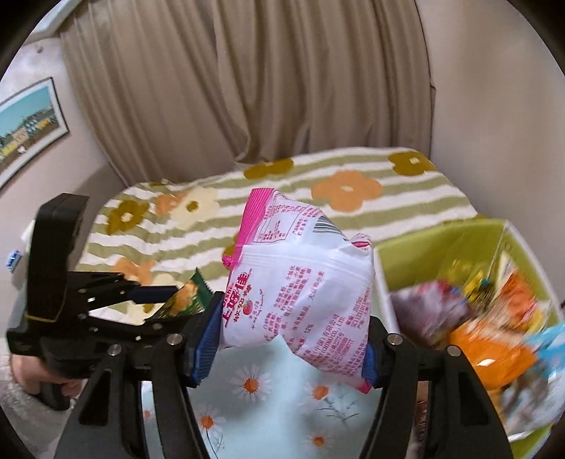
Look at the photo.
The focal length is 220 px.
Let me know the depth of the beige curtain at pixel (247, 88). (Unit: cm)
Roughly 93.5 cm.

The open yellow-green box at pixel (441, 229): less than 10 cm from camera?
No.

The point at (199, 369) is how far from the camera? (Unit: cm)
7.1 cm from the camera.

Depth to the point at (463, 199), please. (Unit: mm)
Around 631 mm.

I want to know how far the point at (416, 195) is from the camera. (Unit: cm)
72.3 cm or so.

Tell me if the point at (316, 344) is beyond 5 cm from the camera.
Yes.

